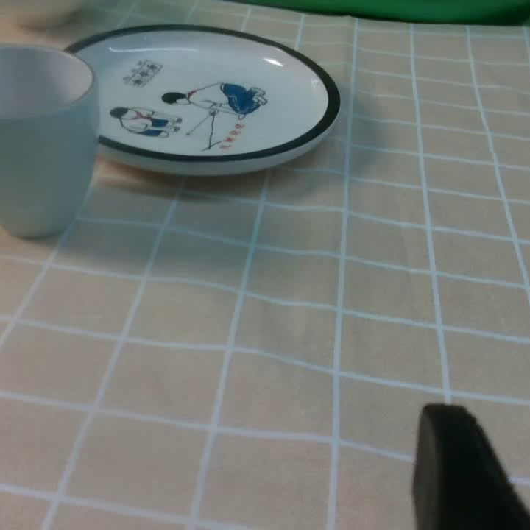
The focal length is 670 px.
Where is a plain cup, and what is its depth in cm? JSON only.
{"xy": [14, 93], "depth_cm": 33.4}
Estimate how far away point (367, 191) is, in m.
0.401
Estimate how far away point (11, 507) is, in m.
0.232
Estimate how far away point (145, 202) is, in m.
0.371
